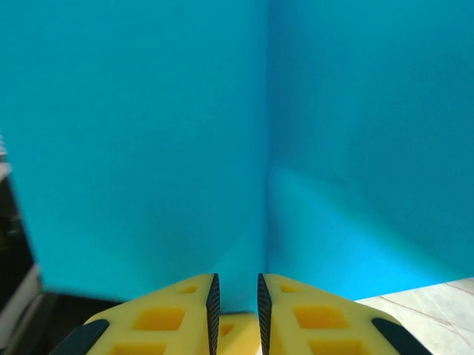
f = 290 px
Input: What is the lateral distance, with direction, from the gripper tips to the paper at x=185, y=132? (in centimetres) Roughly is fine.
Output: 2 centimetres left, more or less.
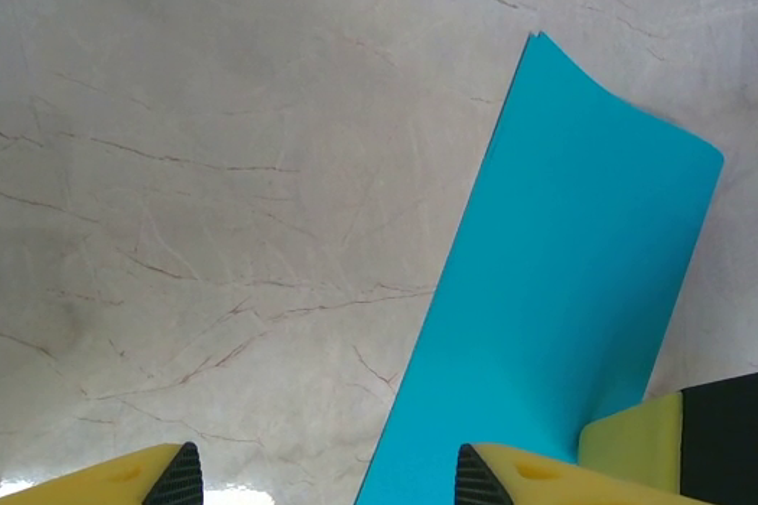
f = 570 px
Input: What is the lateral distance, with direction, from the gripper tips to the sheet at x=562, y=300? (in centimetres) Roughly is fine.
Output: 8 centimetres right, more or less.
